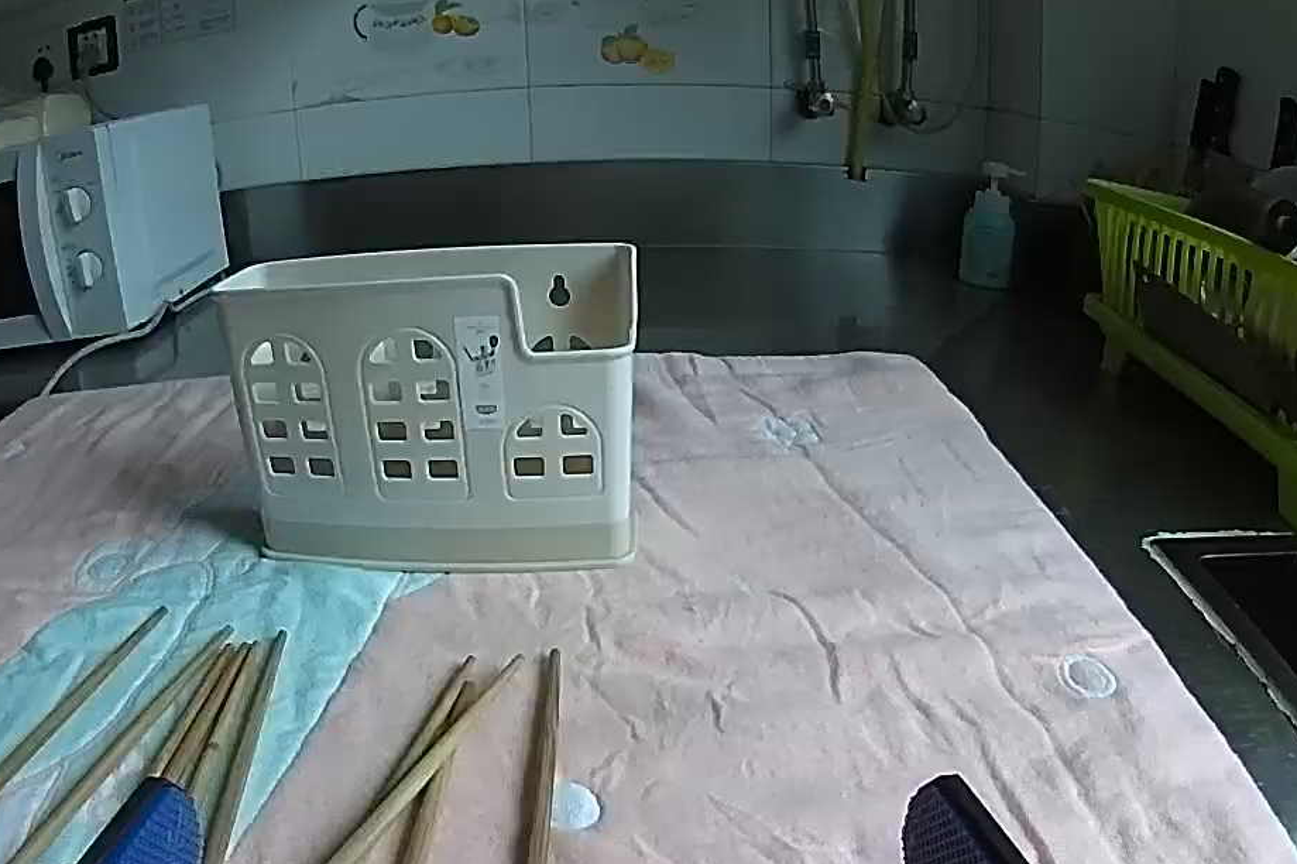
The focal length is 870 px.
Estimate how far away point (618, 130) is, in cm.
108.6
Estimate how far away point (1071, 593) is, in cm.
37.4
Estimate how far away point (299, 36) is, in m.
1.022
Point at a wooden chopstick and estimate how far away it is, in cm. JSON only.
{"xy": [549, 686], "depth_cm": 34.2}
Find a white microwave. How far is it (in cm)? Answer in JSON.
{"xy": [79, 233], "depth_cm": 81.3}
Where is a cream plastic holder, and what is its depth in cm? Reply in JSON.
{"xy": [432, 405], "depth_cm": 38.2}
